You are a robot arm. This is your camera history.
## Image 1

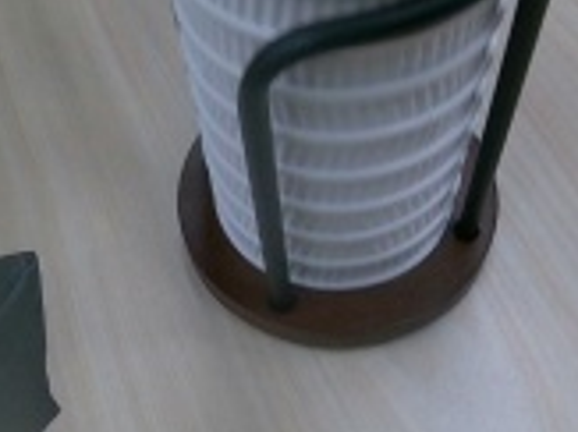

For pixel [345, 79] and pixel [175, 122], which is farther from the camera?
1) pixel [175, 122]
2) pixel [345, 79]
1
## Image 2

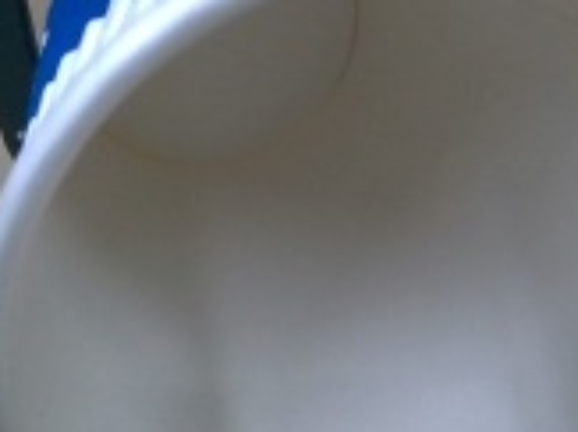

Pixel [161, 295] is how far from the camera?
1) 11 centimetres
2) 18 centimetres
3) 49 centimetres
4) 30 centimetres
1
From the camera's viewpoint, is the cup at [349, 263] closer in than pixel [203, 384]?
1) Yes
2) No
2
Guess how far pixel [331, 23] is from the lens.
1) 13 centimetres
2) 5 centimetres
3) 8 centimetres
1
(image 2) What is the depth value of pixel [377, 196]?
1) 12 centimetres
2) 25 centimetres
1
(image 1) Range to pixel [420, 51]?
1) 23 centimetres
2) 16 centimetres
2
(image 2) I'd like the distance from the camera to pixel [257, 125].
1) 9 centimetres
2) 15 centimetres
2
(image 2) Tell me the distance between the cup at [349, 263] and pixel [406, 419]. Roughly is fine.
3 centimetres.
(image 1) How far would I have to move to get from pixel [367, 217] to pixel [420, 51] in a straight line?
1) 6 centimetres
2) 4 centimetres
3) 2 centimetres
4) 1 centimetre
1
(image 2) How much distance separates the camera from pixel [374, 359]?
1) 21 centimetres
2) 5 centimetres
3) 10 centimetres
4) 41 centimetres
3
